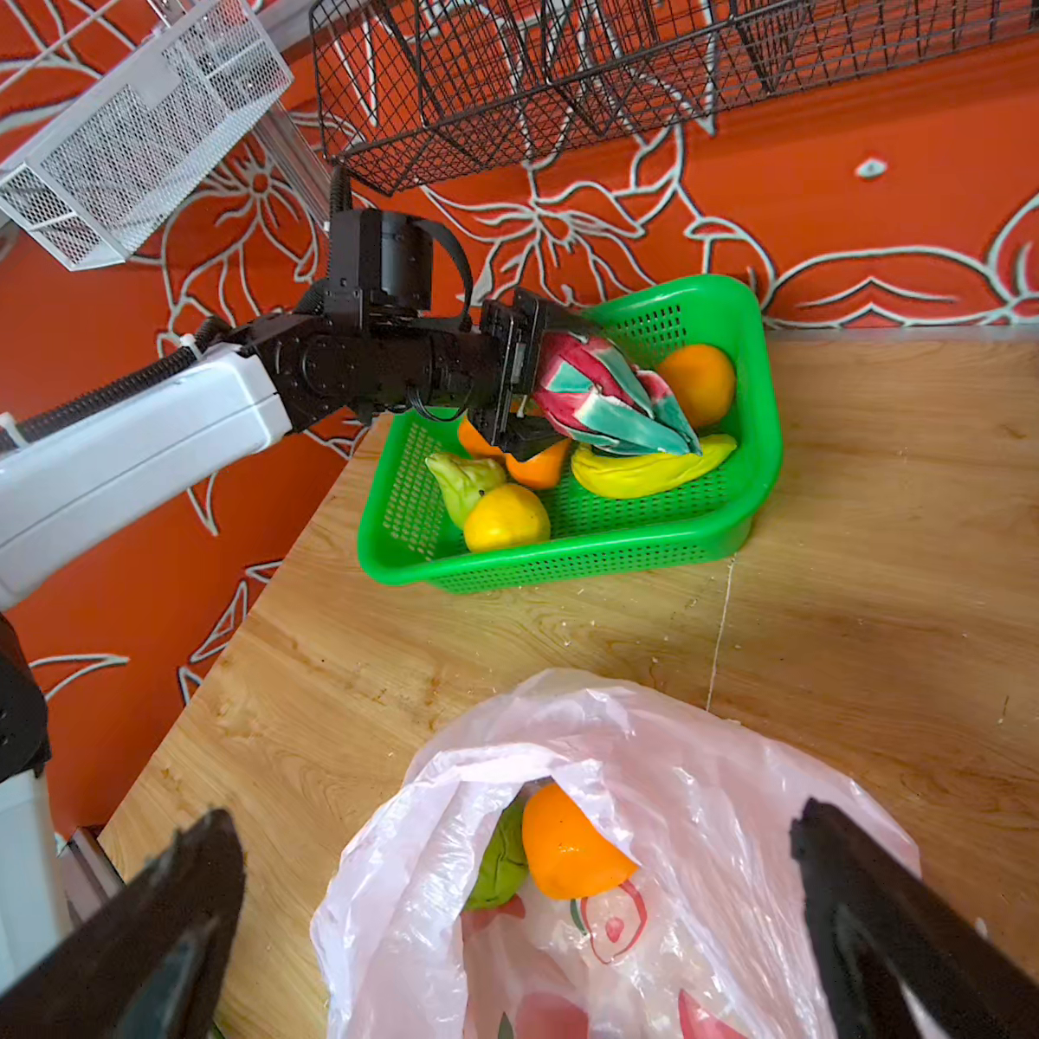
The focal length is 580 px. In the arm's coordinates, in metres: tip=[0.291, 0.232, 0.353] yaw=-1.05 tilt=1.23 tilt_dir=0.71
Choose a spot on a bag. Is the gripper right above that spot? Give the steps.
Bag: pixel (687, 809)
Where the gripper would land: (711, 937)
Offset right in the image: about -0.002 m
Offset up in the image: about 0.035 m
Image right, in the arm's axes = (cos(yaw), sin(yaw)) = (cos(-1.05), sin(-1.05)) = (0.498, -0.867)
Image up, in the arm's axes = (-sin(yaw), cos(yaw)) = (0.867, 0.498)
Move = offset right * image right + offset up * image up = -0.002 * (0.498, -0.867) + 0.035 * (0.867, 0.498) = (0.029, 0.019) m
Target = tip + move = (0.291, 0.232) + (0.029, 0.019) = (0.320, 0.251) m
Length of the move = sqrt(0.029^2 + 0.019^2) = 0.035 m
Lined up (within 0.02 m)? 0.035 >= 0.02, so no
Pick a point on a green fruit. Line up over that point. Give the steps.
Green fruit: pixel (502, 871)
Where the gripper would land: (711, 937)
Offset right in the image: about -0.159 m
Offset up in the image: about 0.055 m
Image right, in the arm's axes = (cos(yaw), sin(yaw)) = (cos(-1.05), sin(-1.05)) = (0.498, -0.867)
Image up, in the arm's axes = (-sin(yaw), cos(yaw)) = (0.867, 0.498)
Move = offset right * image right + offset up * image up = -0.159 * (0.498, -0.867) + 0.055 * (0.867, 0.498) = (-0.031, 0.165) m
Target = tip + move = (0.291, 0.232) + (-0.031, 0.165) = (0.260, 0.397) m
Length of the move = sqrt((-0.031)^2 + 0.165^2) = 0.168 m
Lined up before moving (within 0.02 m)? 0.168 >= 0.02, so no
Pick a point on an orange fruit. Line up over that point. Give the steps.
Orange fruit: pixel (577, 863)
Where the gripper would land: (711, 937)
Offset right in the image: about -0.101 m
Offset up in the image: about 0.052 m
Image right, in the arm's axes = (cos(yaw), sin(yaw)) = (cos(-1.05), sin(-1.05)) = (0.498, -0.867)
Image up, in the arm's axes = (-sin(yaw), cos(yaw)) = (0.867, 0.498)
Move = offset right * image right + offset up * image up = -0.101 * (0.498, -0.867) + 0.052 * (0.867, 0.498) = (-0.005, 0.113) m
Target = tip + move = (0.291, 0.232) + (-0.005, 0.113) = (0.286, 0.345) m
Length of the move = sqrt((-0.005)^2 + 0.113^2) = 0.113 m
Lined up before moving (within 0.02 m)? 0.113 >= 0.02, so no
